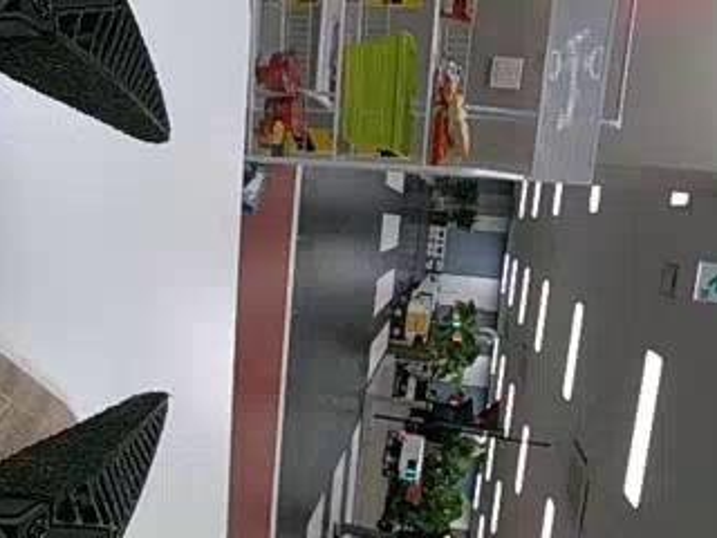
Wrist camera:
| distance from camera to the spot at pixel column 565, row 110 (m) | 1.6 |
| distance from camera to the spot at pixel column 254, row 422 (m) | 2.9 |
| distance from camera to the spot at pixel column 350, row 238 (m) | 4.9 |
